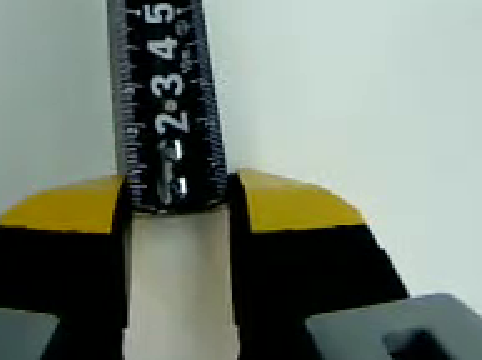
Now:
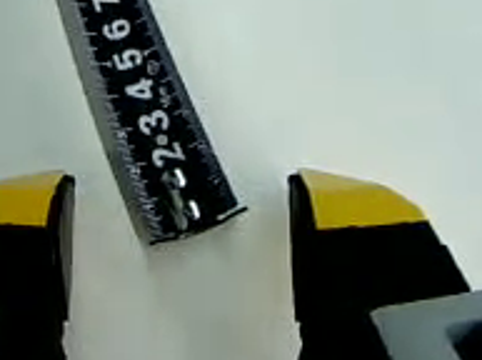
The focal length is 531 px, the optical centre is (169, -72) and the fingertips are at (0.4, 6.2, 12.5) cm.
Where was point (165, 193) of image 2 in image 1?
[157, 162]
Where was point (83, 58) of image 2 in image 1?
[115, 4]
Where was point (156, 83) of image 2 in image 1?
[181, 45]
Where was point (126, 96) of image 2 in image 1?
[146, 50]
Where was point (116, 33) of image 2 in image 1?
out of view
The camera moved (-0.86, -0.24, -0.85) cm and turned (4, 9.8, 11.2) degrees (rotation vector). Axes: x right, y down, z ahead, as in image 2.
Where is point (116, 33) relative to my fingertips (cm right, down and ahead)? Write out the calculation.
Match in image 1: out of view, so can't triangulate
Depth by eye ~ 14.8 cm
Right of the camera = (x - centre x) * depth / focal length = (116 - 169) * 14.8 / 531 = -1.5 cm
Down from the camera = (y - centre y) * depth / focal length = (33 - (-72)) * 14.8 / 531 = 2.9 cm
From the fingertips = (right, down, depth) - fingertips = (-1.5, 2.9, 14.8) - (0.4, 6.2, 12.5) = (-1.9, -3.3, 2.3) cm
Is that point where the fingertips would close? no
